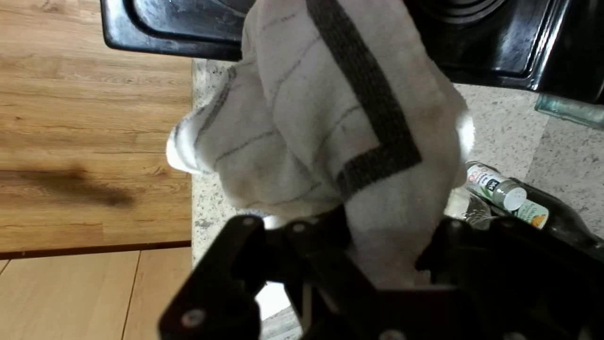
What distance is there between the point at (486, 104) and the point at (12, 43), in cm? Round it. Write numbers in words.
one hundred thirty-six centimetres
Depth-wise, which is further back, the point at (141, 24) or the point at (12, 43)?
the point at (12, 43)
Judge whether the point at (31, 252) lies more than 60 centimetres away from the camera.
yes
How far off is the point at (486, 104) from whoever took this picture, in cm? Round it. Write numbers in words.
fifty-eight centimetres
What is the distance between the point at (31, 252) and the point at (141, 24), measured point to point, in cm? Round it. Write numbers in words.
one hundred forty-six centimetres
Which of the point at (426, 225) and the point at (53, 321) is at the front, depth-wise?
the point at (426, 225)
Are the camera and the point at (139, 254) separated by more than 64 centimetres?
yes
